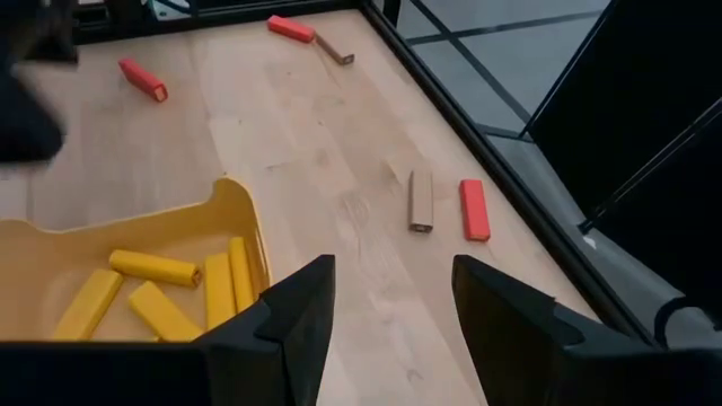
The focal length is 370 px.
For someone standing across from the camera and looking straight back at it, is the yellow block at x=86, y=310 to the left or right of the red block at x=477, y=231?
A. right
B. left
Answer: A
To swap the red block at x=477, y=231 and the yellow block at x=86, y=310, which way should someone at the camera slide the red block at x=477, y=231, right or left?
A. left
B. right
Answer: A
